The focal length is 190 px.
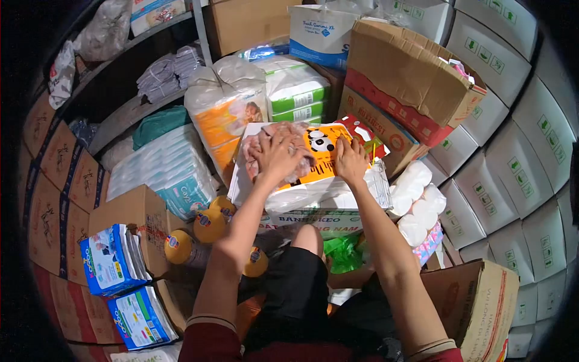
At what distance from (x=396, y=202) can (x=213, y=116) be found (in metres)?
0.701

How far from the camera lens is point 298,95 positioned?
0.715 m

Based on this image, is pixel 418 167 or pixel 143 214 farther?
pixel 418 167

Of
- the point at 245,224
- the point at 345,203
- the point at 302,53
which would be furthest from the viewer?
the point at 302,53

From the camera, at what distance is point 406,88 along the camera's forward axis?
43.9cm

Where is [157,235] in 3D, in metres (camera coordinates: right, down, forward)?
(-0.601, 0.220, 0.574)

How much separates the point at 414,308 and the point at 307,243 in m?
0.332

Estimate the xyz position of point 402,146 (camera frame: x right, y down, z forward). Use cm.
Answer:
(35.9, -12.8, 58.8)

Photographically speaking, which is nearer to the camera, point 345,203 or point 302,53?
point 345,203

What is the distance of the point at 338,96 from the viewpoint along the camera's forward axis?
802 mm

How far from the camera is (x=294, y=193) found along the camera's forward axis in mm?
437

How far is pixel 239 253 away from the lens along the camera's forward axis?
30.1 centimetres

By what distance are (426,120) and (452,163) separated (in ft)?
1.850

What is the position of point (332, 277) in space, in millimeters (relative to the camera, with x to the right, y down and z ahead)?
(148, 460, 805)

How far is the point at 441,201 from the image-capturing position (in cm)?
60.3

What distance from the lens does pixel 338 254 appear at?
0.837 meters

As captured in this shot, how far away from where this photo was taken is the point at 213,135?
66.3cm

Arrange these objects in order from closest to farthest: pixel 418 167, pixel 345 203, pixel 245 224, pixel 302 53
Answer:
pixel 245 224
pixel 345 203
pixel 418 167
pixel 302 53

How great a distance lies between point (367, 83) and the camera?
567 millimetres

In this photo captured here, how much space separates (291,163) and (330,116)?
0.616 m

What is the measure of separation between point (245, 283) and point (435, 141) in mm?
945

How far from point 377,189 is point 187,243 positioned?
67.3 cm

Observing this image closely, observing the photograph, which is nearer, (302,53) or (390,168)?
(390,168)
